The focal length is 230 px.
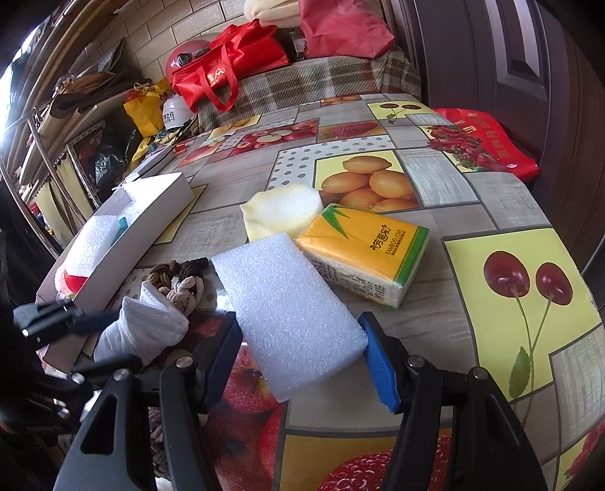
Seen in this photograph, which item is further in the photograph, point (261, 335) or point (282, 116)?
point (282, 116)

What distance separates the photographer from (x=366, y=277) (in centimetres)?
11.7

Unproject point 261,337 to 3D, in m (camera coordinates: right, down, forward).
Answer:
(-0.017, 0.037, 0.099)

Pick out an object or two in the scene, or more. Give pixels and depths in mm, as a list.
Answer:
- table (435,181): 186 mm
- white foam block (287,306): 109 mm

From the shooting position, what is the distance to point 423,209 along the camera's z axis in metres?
0.17

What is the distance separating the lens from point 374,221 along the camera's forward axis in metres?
0.14

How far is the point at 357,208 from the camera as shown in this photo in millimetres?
191

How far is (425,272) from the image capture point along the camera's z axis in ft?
0.43

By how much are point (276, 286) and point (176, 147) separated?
63.2cm

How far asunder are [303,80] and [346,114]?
311mm

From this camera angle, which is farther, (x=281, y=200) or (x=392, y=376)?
(x=281, y=200)

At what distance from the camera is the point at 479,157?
0.631ft

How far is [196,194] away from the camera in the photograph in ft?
0.97

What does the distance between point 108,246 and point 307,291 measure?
0.809 ft

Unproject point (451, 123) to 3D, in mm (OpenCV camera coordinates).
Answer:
(245, -214, 272)

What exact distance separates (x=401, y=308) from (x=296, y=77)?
0.70 metres

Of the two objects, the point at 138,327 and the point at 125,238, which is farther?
the point at 125,238

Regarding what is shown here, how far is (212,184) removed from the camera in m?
0.31
